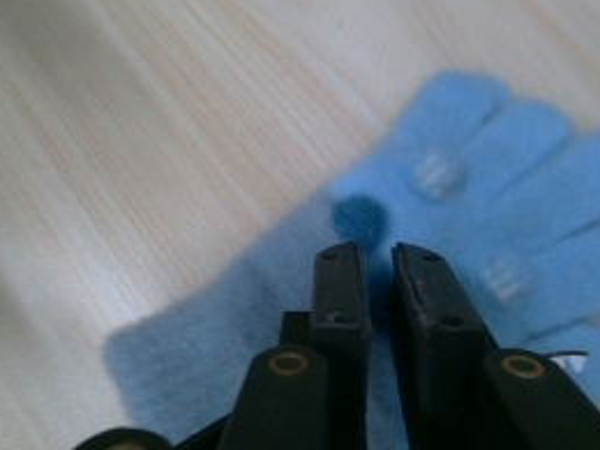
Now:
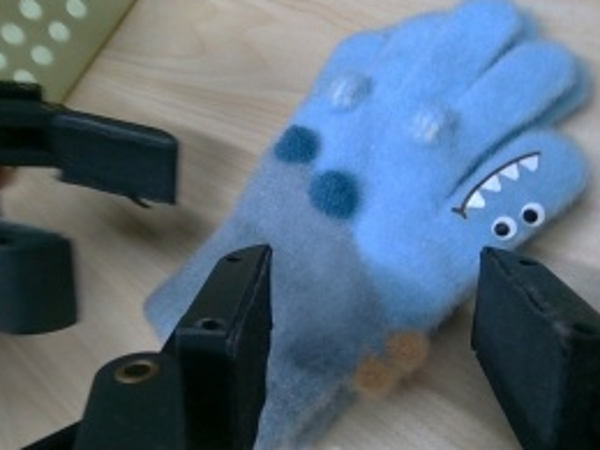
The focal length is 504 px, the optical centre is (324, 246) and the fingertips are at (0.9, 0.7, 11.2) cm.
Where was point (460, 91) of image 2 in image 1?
[548, 242]
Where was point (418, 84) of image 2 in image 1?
[514, 213]
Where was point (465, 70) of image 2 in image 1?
[564, 221]
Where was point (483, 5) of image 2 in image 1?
out of view
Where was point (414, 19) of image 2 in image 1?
[534, 105]
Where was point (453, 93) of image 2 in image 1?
[541, 242]
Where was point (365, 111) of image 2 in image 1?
[451, 214]
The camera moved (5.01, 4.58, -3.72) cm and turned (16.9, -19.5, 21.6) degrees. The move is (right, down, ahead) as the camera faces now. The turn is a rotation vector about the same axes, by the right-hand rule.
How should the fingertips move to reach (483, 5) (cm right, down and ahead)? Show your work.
In image 1: out of view, so can't triangulate
Depth by eye ≈ 14.0 cm
Right of the camera = (x − centre x) × depth ÷ focal length = (483 − 324) × 14.0 ÷ 504 = 4.4 cm
Down from the camera = (y − centre y) × depth ÷ focal length = (5 − 246) × 14.0 ÷ 504 = -6.7 cm
From the fingertips = (right, down, depth) − fingertips = (4.4, -6.7, 14.0) − (0.9, 0.7, 11.2) = (3.5, -7.4, 2.8) cm
Would closing now pinch that exact spot? no
